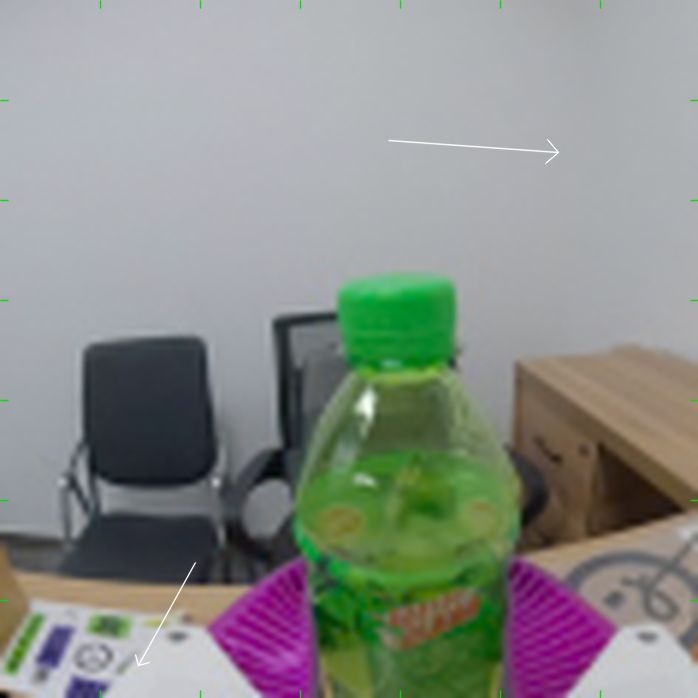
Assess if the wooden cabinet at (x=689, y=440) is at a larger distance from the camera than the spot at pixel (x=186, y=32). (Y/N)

N

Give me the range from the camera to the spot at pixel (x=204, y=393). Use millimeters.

1263 mm

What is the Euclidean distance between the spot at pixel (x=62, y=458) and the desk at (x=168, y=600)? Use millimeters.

1448 mm

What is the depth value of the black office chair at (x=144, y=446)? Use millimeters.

1253 mm

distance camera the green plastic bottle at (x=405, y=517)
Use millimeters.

95 mm

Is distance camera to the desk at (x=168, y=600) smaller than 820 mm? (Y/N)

Y

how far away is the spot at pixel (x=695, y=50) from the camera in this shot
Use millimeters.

918 mm

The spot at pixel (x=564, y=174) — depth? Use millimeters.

1566 mm

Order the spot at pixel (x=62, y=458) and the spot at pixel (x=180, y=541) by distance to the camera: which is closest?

The spot at pixel (x=180, y=541)

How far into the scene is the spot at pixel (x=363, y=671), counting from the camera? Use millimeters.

105 mm

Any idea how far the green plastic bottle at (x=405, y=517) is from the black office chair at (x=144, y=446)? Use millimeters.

1298 mm

